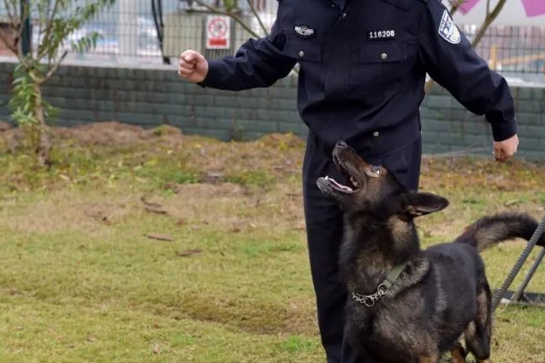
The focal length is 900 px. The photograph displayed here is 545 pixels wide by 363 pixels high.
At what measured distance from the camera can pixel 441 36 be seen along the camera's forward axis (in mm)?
3446

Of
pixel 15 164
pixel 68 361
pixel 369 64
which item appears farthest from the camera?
pixel 15 164

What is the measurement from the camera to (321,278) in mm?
3802

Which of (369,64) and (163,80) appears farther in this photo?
(163,80)

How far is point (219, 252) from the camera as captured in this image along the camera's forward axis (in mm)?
6667

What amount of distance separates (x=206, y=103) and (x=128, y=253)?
4.44 metres

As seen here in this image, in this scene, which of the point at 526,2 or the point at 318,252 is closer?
the point at 318,252

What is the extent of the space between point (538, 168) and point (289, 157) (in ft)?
8.53

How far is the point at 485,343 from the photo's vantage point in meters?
4.13

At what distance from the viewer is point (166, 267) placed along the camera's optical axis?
20.5 ft

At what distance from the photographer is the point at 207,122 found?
10782 millimetres

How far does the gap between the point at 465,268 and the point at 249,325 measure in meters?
1.71

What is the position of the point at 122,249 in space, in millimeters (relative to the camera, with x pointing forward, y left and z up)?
(6648, 1103, -501)

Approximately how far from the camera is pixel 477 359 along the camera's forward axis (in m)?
4.16

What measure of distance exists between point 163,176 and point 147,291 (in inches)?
137

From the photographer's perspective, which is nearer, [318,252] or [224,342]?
[318,252]

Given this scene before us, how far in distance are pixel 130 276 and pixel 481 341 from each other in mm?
2684

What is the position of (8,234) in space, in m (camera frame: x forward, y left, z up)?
(7.01, 2.06, -0.41)

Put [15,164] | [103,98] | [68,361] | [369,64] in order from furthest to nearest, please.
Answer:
[103,98] > [15,164] > [68,361] > [369,64]

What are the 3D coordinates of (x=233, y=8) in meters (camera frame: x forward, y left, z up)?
(8.78, 0.38, 1.68)

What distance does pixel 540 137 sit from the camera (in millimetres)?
9422

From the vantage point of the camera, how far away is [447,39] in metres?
3.46

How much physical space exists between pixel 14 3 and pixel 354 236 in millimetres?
6981
